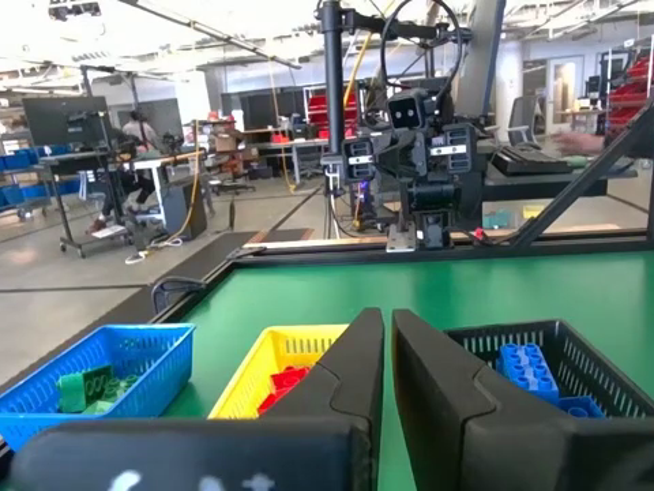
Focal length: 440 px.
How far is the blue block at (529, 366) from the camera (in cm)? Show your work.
True size ≈ 4.4 cm
Opposite edges: (500, 352), (554, 379)
Size in the image = sqrt((554 - 500)^2 + (379 - 352)^2) = 60 px
Distance from the camera = focal length * true size / size in the image = 440 * 4.4 / 60 = 32.3 cm
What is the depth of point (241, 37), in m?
4.056
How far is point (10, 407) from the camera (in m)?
0.350
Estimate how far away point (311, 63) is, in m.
4.166
